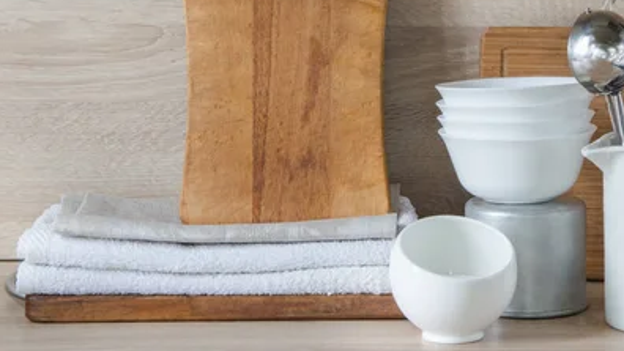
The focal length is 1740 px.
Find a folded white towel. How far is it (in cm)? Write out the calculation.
Location: (191, 255)
Endpoints: (18, 249), (386, 258)
Apparent size = sqrt((386 - 18)**2 + (258 - 249)**2) = 368 px
Actual size ~ 29.2 cm
Depth = focal length * actual size / apparent size = 1740 * 29.2 / 368 = 138.1 cm
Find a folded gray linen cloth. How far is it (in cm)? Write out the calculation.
Location: (180, 233)
Endpoints: (57, 217), (394, 230)
Apparent size = sqrt((394 - 57)**2 + (230 - 217)**2) = 337 px
Actual size ~ 27.1 cm
Depth = focal length * actual size / apparent size = 1740 * 27.1 / 337 = 139.9 cm
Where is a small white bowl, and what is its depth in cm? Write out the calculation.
Location: (512, 128)
Endpoints: (442, 126), (588, 128)
Apparent size = sqrt((588 - 442)**2 + (128 - 126)**2) = 146 px
Actual size ~ 11.4 cm
Depth = focal length * actual size / apparent size = 1740 * 11.4 / 146 = 135.9 cm
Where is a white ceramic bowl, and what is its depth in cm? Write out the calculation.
Location: (514, 92)
Endpoints: (438, 92), (588, 92)
Apparent size = 588 - 438 = 150 px
Actual size ~ 11.6 cm
Depth = focal length * actual size / apparent size = 1740 * 11.6 / 150 = 134.6 cm
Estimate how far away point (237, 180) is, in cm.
146.9
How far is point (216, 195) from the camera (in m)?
1.465
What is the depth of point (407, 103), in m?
1.540
